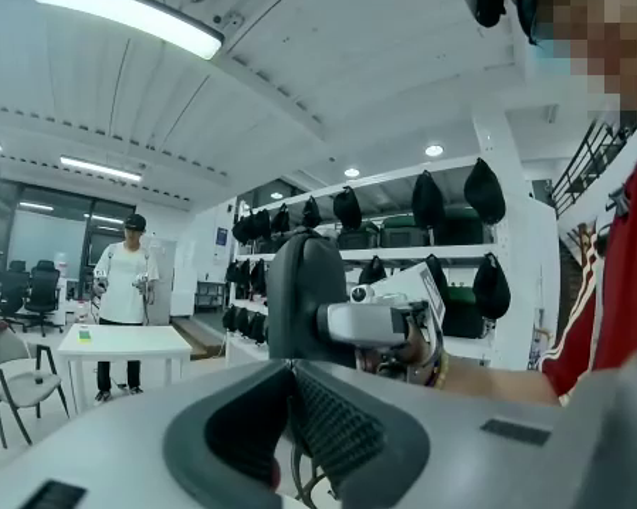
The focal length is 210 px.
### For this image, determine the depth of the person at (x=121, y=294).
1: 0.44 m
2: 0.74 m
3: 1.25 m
3: 1.25 m

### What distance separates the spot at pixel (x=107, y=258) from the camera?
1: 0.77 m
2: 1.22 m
2: 1.22 m

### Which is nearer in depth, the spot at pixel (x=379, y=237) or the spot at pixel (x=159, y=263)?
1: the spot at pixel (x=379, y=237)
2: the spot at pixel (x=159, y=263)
1: the spot at pixel (x=379, y=237)

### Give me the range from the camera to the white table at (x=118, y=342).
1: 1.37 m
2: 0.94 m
2: 0.94 m

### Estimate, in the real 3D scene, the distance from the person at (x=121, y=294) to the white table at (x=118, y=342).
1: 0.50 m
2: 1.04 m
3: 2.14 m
1: 0.50 m

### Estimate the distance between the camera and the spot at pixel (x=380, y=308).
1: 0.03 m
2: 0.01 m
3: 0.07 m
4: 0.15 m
4: 0.15 m

